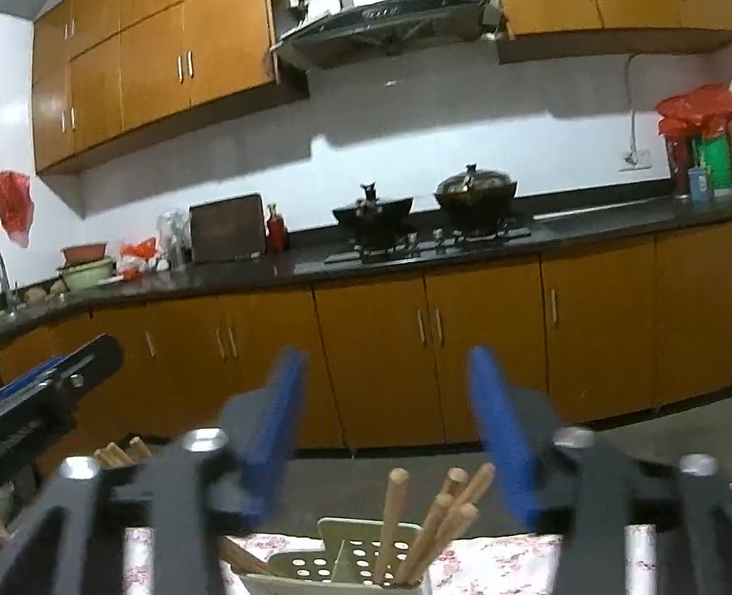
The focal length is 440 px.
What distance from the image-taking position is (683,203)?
1357 millimetres

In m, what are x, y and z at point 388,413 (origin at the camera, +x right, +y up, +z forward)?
(0.079, -0.423, 1.550)

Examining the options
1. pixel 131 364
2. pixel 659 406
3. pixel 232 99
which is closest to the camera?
pixel 659 406

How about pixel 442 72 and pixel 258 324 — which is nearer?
pixel 258 324

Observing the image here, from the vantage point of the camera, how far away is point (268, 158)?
6.509 ft

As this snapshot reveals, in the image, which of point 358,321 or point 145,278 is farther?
point 145,278

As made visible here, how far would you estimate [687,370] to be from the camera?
4.202ft

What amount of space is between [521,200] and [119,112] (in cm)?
191.2

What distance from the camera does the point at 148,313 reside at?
5.462 feet

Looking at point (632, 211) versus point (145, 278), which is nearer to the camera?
point (632, 211)

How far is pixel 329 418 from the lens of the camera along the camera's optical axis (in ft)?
5.278

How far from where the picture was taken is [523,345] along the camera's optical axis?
4.534 feet

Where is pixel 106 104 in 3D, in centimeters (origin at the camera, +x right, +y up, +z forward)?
(-128.2, 88.7, 169.8)

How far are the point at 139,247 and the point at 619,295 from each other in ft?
7.483

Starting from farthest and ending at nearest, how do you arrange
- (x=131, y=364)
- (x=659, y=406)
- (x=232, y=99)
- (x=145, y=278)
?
1. (x=145, y=278)
2. (x=131, y=364)
3. (x=232, y=99)
4. (x=659, y=406)

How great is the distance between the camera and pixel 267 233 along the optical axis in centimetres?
202.4

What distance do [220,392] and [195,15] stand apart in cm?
160.3

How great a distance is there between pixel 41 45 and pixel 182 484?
2.883 meters

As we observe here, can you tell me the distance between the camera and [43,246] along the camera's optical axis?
1.993 metres

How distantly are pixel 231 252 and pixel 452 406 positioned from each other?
1.258 m

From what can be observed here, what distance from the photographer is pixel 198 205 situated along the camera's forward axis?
2068 mm

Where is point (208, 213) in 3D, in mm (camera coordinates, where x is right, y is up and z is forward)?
(-790, 406, 2060)

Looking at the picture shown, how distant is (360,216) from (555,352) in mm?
833
